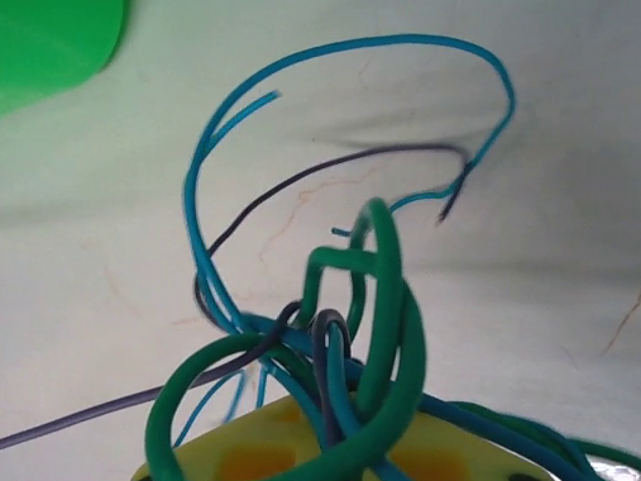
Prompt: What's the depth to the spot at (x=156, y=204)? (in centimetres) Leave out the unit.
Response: 20.6

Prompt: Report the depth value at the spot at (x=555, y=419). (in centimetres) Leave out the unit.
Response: 14.0

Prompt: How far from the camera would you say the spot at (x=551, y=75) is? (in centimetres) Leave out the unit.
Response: 13.0

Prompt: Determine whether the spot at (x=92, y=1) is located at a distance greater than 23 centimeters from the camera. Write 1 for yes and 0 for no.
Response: 0

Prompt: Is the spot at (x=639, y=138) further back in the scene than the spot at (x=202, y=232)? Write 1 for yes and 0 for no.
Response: 0

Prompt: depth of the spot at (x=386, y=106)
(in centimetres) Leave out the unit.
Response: 15.4

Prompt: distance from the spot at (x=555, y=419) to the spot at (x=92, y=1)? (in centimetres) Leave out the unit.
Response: 20.6

